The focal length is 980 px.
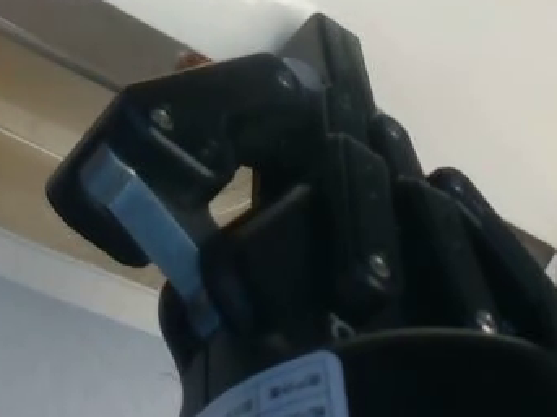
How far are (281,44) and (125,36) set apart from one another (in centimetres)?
4.2

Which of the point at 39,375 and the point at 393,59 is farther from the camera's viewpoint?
the point at 39,375

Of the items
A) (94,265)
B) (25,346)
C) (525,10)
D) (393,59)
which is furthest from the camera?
(25,346)

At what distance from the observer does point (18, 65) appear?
494mm

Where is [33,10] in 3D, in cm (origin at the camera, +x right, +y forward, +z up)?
(-6.1, 24.1, 4.9)

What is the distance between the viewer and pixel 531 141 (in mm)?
309

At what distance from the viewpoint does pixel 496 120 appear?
0.300 meters

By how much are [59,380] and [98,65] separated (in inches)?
13.79

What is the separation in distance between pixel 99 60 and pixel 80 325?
12.98 inches

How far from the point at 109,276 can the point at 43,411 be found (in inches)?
7.69

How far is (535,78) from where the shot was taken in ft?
1.006

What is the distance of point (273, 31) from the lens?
0.261 m

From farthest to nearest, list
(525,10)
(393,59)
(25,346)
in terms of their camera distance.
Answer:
1. (25,346)
2. (525,10)
3. (393,59)

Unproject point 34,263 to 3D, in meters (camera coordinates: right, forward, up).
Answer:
(-0.098, 0.393, -0.022)

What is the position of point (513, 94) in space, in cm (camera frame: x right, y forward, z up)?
(7.0, 30.3, 3.4)

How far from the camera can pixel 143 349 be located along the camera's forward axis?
0.578 m

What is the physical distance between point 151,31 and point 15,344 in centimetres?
34.2

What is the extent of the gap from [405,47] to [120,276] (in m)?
0.181

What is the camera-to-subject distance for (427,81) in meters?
0.286

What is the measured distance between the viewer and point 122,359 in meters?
0.575

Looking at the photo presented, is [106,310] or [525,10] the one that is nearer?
[525,10]

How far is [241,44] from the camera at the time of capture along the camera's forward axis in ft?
0.844

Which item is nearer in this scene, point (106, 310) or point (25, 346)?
point (106, 310)
